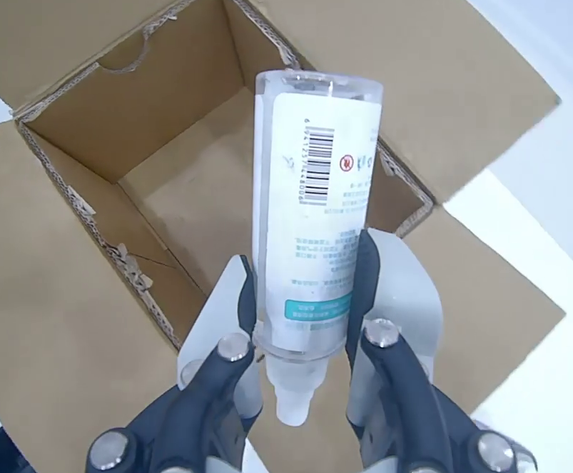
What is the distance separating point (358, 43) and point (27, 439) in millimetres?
387

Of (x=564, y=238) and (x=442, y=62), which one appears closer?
(x=442, y=62)

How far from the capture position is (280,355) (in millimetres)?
121

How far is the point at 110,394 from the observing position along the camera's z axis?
0.252 m

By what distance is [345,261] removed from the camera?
108 mm

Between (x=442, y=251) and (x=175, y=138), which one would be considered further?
(x=175, y=138)

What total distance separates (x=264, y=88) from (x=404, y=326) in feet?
0.255

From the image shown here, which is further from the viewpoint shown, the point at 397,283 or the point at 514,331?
the point at 514,331

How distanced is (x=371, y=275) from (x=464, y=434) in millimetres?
46

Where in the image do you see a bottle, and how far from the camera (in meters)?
(312, 208), 0.101 meters

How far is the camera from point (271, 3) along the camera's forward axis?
31.4 cm

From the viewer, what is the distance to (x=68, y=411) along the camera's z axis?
248mm

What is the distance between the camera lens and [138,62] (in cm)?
35.7

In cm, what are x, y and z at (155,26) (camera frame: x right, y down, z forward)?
(-12.6, -19.8, 33.7)

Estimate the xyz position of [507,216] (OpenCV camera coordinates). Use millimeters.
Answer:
(285, -22, 421)

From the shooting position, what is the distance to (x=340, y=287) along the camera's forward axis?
0.361ft

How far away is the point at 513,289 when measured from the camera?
0.245 meters

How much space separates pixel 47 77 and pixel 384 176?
0.320 meters
